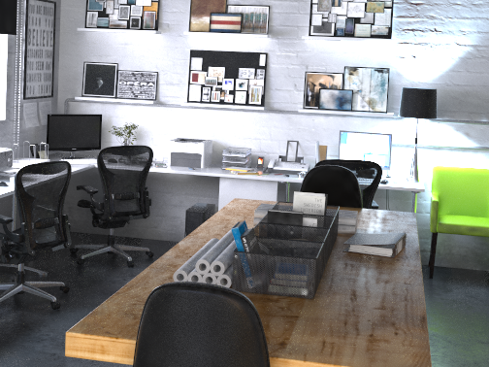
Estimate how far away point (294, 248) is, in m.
3.643
